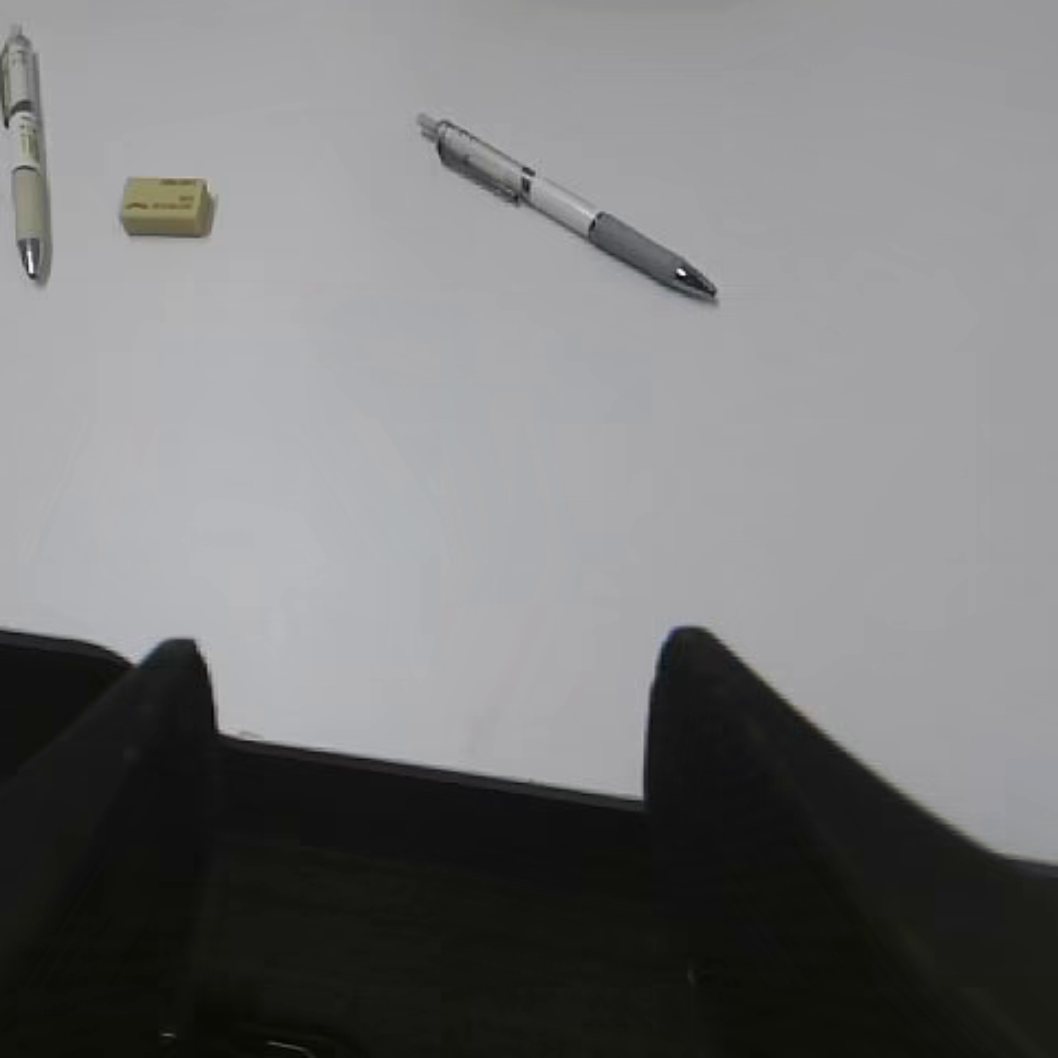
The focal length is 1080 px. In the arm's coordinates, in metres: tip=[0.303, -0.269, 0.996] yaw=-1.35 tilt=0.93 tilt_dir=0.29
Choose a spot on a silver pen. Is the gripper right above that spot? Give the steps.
Silver pen: at (463, 153)
Spot straight below the gripper: (495, 934)
Offset right in the image ~ 0.001 m
Offset up in the image ~ 0.292 m
Image right, in the arm's axes = (cos(yaw), sin(yaw)) = (cos(-1.35), sin(-1.35)) = (0.219, -0.976)
Image up, in the arm's axes = (-sin(yaw), cos(yaw)) = (0.976, 0.219)
Move = offset right * image right + offset up * image up = 0.001 * (0.219, -0.976) + 0.292 * (0.976, 0.219) = (0.285, 0.063) m
New position = tip + move = (0.303, -0.269) + (0.285, 0.063) = (0.588, -0.206) m
Distance to move = sqrt(0.285**2 + 0.063**2) = 0.292 m
Lined up (within 0.02 m)? 0.292 >= 0.02, so no
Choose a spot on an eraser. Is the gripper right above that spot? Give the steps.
Eraser: at (159, 208)
Spot straight below the gripper: (495, 934)
Offset right in the image ~ -0.120 m
Offset up in the image ~ 0.269 m
Image right, in the arm's axes = (cos(yaw), sin(yaw)) = (cos(-1.35), sin(-1.35)) = (0.219, -0.976)
Image up, in the arm's axes = (-sin(yaw), cos(yaw)) = (0.976, 0.219)
Move = offset right * image right + offset up * image up = -0.120 * (0.219, -0.976) + 0.269 * (0.976, 0.219) = (0.236, 0.176) m
New position = tip + move = (0.303, -0.269) + (0.236, 0.176) = (0.539, -0.093) m
Distance to move = sqrt(0.236**2 + 0.176**2) = 0.294 m
Lined up (within 0.02 m)? 0.294 >= 0.02, so no
